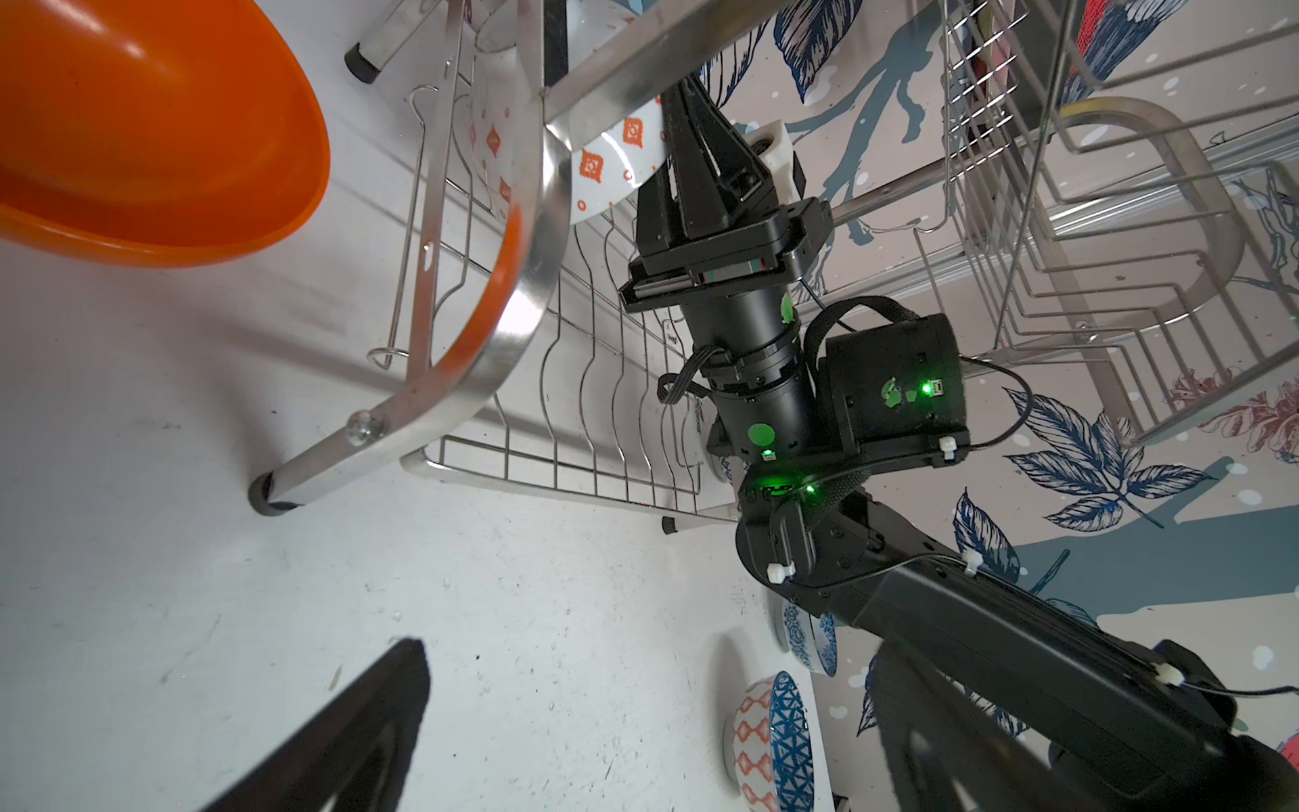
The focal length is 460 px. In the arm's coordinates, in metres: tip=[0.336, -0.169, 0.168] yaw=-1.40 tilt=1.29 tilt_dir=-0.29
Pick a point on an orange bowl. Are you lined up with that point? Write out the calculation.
Orange bowl: pixel (164, 142)
Spot straight below the gripper: (275, 686)
Error right in the image ≈ -0.105 m
Error up in the image ≈ 0.147 m
Image right, in the arm's axes = (cos(yaw), sin(yaw)) = (cos(-1.40), sin(-1.40)) = (0.170, -0.985)
Image up, in the arm's axes = (-sin(yaw), cos(yaw)) = (0.985, 0.170)
Move = error right · image right + error up · image up = -0.105 · (0.170, -0.985) + 0.147 · (0.985, 0.170) = (0.127, 0.128) m
New position = tip + move = (0.336, -0.169) + (0.127, 0.128) = (0.463, -0.041) m
Length of the move = √(0.127² + 0.128²) = 0.180 m
Lined up (within 0.02 m)? 0.180 ≥ 0.02, so no
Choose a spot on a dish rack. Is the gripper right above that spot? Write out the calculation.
Dish rack: pixel (575, 415)
Spot straight below the gripper: (275, 686)
Error right in the image ≈ 0.137 m
Error up in the image ≈ 0.171 m
Image right, in the arm's axes = (cos(yaw), sin(yaw)) = (cos(-1.40), sin(-1.40)) = (0.170, -0.985)
Image up, in the arm's axes = (-sin(yaw), cos(yaw)) = (0.985, 0.170)
Move = error right · image right + error up · image up = 0.137 · (0.170, -0.985) + 0.171 · (0.985, 0.170) = (0.192, -0.106) m
New position = tip + move = (0.336, -0.169) + (0.192, -0.106) = (0.528, -0.275) m
Length of the move = √(0.192² + (-0.106)²) = 0.219 m
Lined up (within 0.02 m)? 0.219 ≥ 0.02, so no
